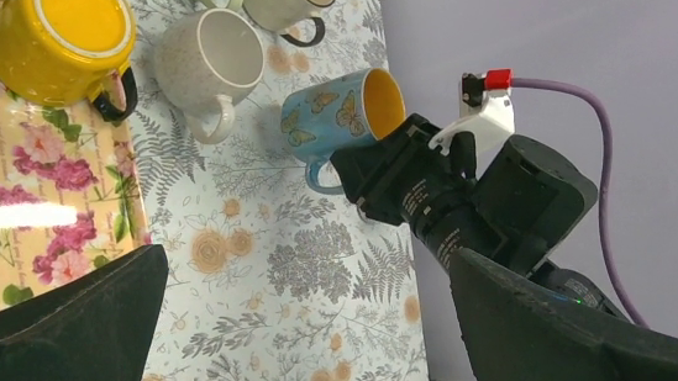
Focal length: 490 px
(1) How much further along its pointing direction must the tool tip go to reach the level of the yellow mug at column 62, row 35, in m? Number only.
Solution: 0.220
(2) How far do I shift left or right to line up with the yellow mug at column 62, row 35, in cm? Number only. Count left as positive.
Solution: +17.4
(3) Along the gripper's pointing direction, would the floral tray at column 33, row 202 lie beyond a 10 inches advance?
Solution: no
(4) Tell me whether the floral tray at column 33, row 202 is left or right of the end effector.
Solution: left
